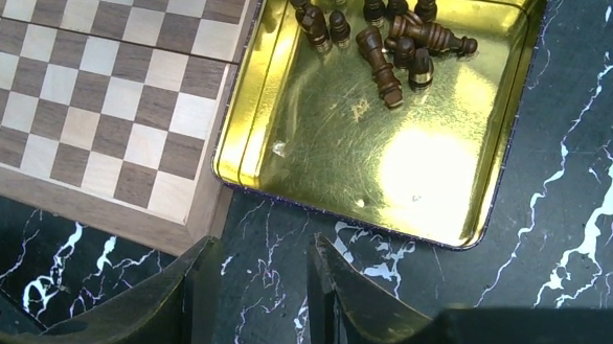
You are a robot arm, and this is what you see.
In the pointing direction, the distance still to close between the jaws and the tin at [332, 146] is one hundred fifty-one millimetres.
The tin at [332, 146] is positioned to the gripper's right.
